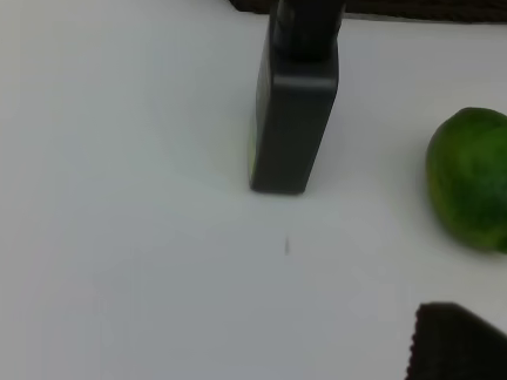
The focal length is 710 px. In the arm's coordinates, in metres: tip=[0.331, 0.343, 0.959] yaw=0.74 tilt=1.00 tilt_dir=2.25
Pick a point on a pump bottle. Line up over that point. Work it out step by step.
Pump bottle: pixel (293, 106)
Going straight down, the gripper lands: below the image
Offset right in the image ≈ 0.080 m
Offset up in the image ≈ 0.176 m
Image right, in the arm's axes = (cos(yaw), sin(yaw)) = (cos(0.74), sin(0.74)) = (0.738, 0.674)
Image up, in the arm's axes = (-sin(yaw), cos(yaw)) = (-0.674, 0.738)
Move = offset right × image right + offset up × image up = 0.080 × (0.738, 0.674) + 0.176 × (-0.674, 0.738) = (-0.060, 0.184) m
New position = tip + move = (0.331, 0.343) + (-0.060, 0.184) = (0.271, 0.527) m
Length of the move = √((-0.060)² + 0.184²) = 0.194 m
Lined up to begin with (within 0.02 m)? 0.194 ≥ 0.02, so no
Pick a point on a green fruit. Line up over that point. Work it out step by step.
Green fruit: pixel (481, 178)
Going straight down, the gripper lands: below the image
Offset right in the image ≈ 0.186 m
Offset up in the image ≈ 0.158 m
Image right, in the arm's axes = (cos(yaw), sin(yaw)) = (cos(0.74), sin(0.74)) = (0.738, 0.674)
Image up, in the arm's axes = (-sin(yaw), cos(yaw)) = (-0.674, 0.738)
Move = offset right × image right + offset up × image up = 0.186 × (0.738, 0.674) + 0.158 × (-0.674, 0.738) = (0.031, 0.242) m
New position = tip + move = (0.331, 0.343) + (0.031, 0.242) = (0.362, 0.585) m
Length of the move = √(0.031² + 0.242²) = 0.244 m
Lined up to begin with (within 0.02 m)? 0.244 ≥ 0.02, so no
